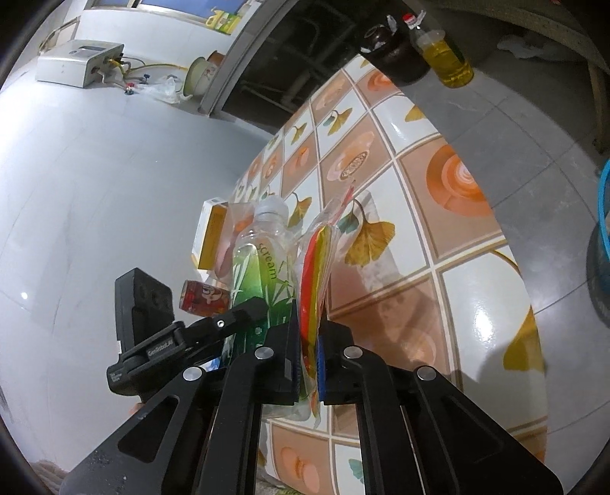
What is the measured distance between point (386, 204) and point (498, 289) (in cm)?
10.3

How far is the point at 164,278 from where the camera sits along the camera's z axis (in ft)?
1.729

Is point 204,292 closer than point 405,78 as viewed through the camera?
Yes

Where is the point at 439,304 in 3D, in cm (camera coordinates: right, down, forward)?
(6.9, 2.8, 10.9)

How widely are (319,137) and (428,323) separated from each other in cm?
29.0

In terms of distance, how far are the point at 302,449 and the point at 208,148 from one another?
102.0 cm

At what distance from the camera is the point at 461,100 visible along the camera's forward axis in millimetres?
591

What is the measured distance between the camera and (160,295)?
0.216m

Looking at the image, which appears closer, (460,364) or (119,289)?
(460,364)

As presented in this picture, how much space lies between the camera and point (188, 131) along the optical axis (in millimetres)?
821

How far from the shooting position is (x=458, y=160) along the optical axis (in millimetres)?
124

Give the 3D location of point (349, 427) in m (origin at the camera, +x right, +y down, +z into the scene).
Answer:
(0.026, 0.118, 0.122)

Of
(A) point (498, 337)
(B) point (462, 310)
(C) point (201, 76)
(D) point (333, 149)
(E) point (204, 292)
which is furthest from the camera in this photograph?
(C) point (201, 76)

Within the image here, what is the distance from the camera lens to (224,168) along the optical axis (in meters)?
0.859

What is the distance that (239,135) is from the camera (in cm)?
102.7

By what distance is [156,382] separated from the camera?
0.133 metres

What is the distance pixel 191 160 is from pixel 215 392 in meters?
0.908

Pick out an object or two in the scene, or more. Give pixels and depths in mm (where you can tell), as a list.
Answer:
- red can (204, 297): 385 mm
- crumpled snack wrapper (315, 274)
- oil bottle (446, 53)
